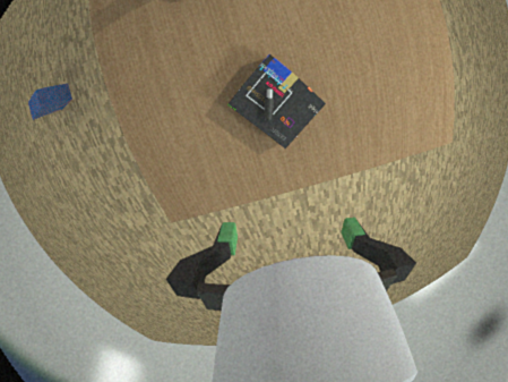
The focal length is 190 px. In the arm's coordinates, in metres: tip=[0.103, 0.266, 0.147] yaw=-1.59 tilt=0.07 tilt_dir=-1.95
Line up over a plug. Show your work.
Plug: pixel (268, 104)
Spot straight below the gripper: (267, 140)
Gap right in the picture ≈ 0.000 m
Gap up in the picture ≈ 0.066 m
Picture right, in the arm's axes = (cos(yaw), sin(yaw)) = (cos(-1.59), sin(-1.59)) = (-0.019, -1.000)
Picture up, in the arm's axes = (-sin(yaw), cos(yaw)) = (1.000, -0.019)
Move = gap right × picture right + gap up × picture up = 0.000 × (-0.019, -1.000) + 0.066 × (1.000, -0.019) = (0.066, -0.001) m
New position = tip + move = (0.103, 0.266) + (0.066, -0.001) = (0.169, 0.265) m
Length of the move = √(0.066² + (-0.001)²) = 0.066 m
Already lined up (within 0.02 m)? 0.066 ≥ 0.02, so no
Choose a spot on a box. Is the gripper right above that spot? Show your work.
Box: pixel (285, 98)
Spot straight below the gripper: (267, 140)
Gap right in the picture ≈ 0.026 m
Gap up in the picture ≈ 0.075 m
Picture right, in the arm's axes = (cos(yaw), sin(yaw)) = (cos(-1.59), sin(-1.59)) = (-0.019, -1.000)
Picture up, in the arm's axes = (-sin(yaw), cos(yaw)) = (1.000, -0.019)
Move = gap right × picture right + gap up × picture up = 0.026 × (-0.019, -1.000) + 0.075 × (1.000, -0.019) = (0.075, -0.027) m
New position = tip + move = (0.103, 0.266) + (0.075, -0.027) = (0.178, 0.239) m
Length of the move = √(0.075² + (-0.027)²) = 0.080 m
Lined up (within 0.02 m)? 0.080 ≥ 0.02, so no
